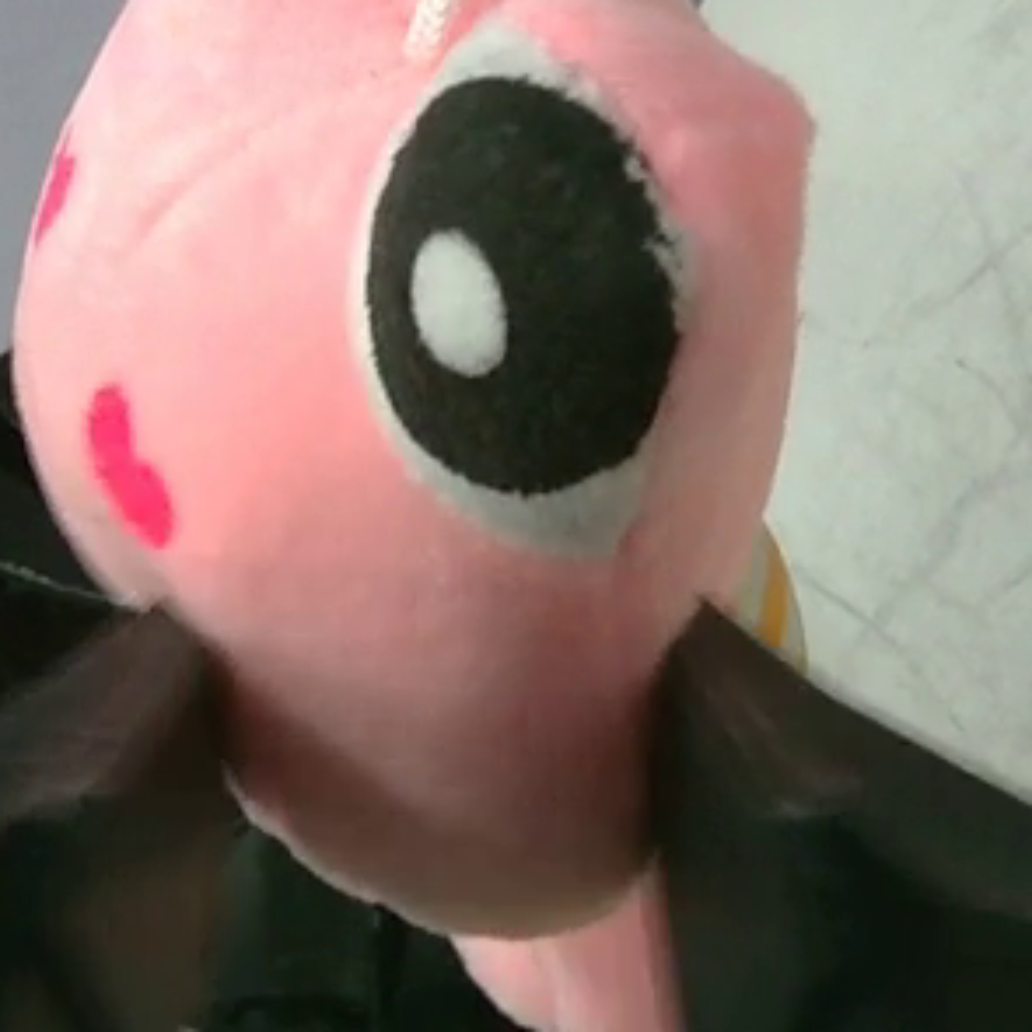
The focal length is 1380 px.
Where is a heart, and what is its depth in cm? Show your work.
Pixel: (131, 477)
Edges: (95, 400), (161, 548)
Apparent size = √((161 − 95)² + (548 − 400)²) = 162 px
Physical size ≈ 1.5 cm
Depth = focal length × physical size / apparent size = 1380 × 1.5 / 162 = 12.8 cm
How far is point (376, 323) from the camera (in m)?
0.11
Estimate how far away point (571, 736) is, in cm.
11.9
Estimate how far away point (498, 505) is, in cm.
10.9
